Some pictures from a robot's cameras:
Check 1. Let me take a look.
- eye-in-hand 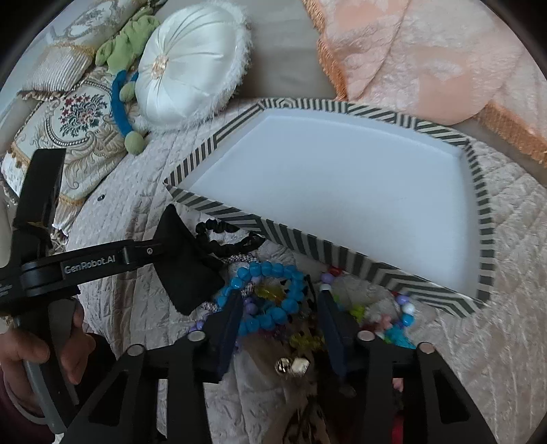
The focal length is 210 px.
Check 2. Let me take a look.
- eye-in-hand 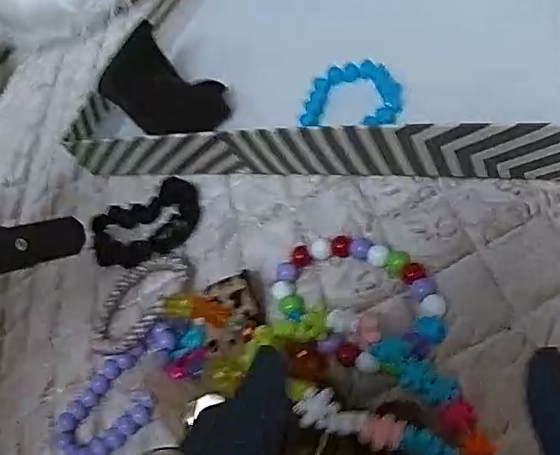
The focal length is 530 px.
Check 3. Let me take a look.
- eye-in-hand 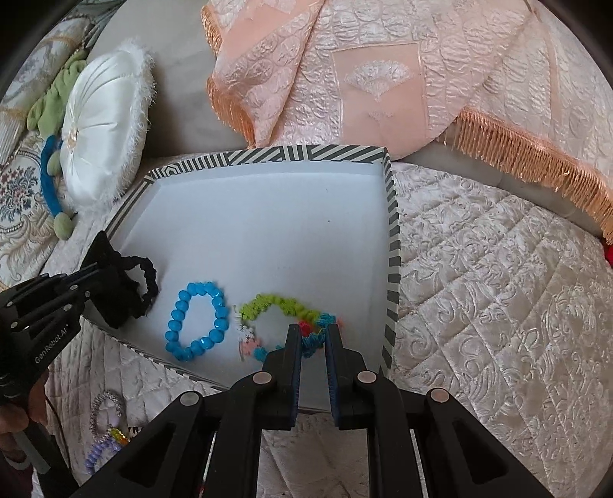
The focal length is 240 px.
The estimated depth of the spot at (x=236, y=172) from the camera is 25.9 cm.
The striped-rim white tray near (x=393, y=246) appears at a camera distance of 14.8 cm.
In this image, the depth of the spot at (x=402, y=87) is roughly 16.3 cm.
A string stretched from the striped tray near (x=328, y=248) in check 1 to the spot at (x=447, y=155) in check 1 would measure 23.7 cm.
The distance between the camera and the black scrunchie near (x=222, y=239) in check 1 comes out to 20.5 cm.
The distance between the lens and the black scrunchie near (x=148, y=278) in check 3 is 18.1 cm.
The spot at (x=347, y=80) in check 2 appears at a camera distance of 28.2 cm.
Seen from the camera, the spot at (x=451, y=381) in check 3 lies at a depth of 12.3 cm.
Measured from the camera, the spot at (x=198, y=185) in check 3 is 27.3 cm away.
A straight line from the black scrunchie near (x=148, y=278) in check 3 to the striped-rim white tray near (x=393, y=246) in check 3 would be 20.7 cm long.
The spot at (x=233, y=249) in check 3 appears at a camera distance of 20.2 cm.
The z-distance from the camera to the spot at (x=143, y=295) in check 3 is 18.4 cm.
